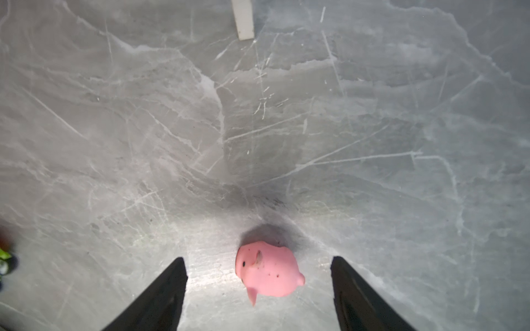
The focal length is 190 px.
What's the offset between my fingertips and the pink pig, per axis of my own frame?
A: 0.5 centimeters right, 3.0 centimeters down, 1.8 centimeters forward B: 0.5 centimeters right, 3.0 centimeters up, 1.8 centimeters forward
A
